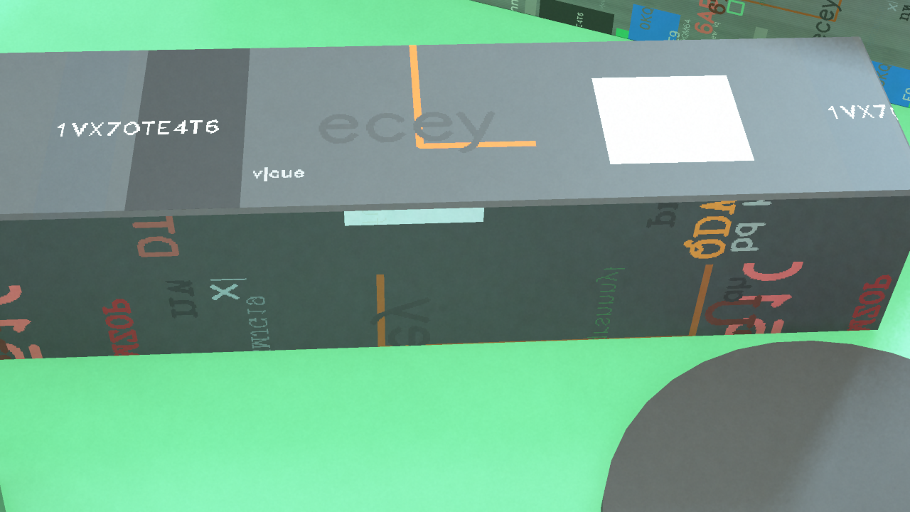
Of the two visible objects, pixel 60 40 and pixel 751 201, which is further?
pixel 60 40

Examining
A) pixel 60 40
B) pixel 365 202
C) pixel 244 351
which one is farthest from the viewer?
pixel 60 40

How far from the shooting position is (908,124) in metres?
0.310

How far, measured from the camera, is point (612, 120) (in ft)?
0.813

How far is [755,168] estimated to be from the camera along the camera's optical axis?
0.240 m

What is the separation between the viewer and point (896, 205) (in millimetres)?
239

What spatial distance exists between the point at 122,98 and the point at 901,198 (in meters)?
0.145

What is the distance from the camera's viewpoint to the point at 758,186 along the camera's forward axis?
0.775 ft

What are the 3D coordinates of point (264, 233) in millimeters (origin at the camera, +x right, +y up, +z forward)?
(-34, 4, 233)

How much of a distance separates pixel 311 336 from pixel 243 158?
0.038m

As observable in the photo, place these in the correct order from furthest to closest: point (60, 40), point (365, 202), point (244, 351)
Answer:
point (60, 40)
point (244, 351)
point (365, 202)

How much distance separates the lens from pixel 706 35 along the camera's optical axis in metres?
0.320

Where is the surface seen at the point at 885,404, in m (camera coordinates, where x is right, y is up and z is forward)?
(0.081, -0.028, 0.247)

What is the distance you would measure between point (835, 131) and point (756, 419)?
5.6cm

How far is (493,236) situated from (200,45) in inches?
4.75

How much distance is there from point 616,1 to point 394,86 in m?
0.091

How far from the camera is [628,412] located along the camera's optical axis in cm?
25.0

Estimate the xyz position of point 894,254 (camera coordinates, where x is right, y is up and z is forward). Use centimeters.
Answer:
(8.3, 0.0, 24.8)

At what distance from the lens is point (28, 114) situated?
244mm

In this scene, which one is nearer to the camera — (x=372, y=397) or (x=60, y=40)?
(x=372, y=397)

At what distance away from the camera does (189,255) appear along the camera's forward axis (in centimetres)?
23.6

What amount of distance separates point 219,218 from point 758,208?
9.6cm

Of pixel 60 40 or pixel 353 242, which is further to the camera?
pixel 60 40
